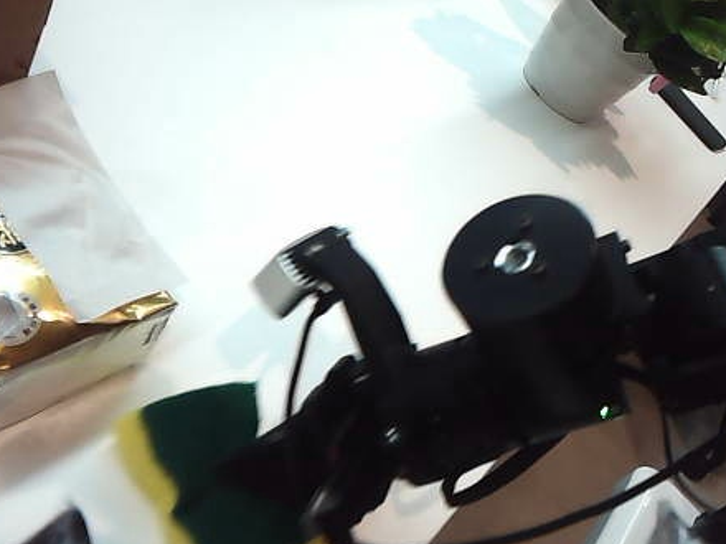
Which is more close to camera, the sponge at pixel 221,498 or the surface at 179,162? Return JSON.
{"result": "sponge at pixel 221,498"}
Tell me how far into the scene the tissue pack at pixel 14,318 sits, measured from the camera. Measure in inches. Return JSON.
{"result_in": 12.8}
Is the potted plant at pixel 609,38 less than 20 in from the camera? Return JSON.
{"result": false}
Depth estimate for the surface at 558,384, please. Measure in inches. Return JSON.
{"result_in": 11.2}
Which of the surface at 395,42 and the surface at 213,526 is at the greater distance from the camera? Return JSON.
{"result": "surface at 395,42"}
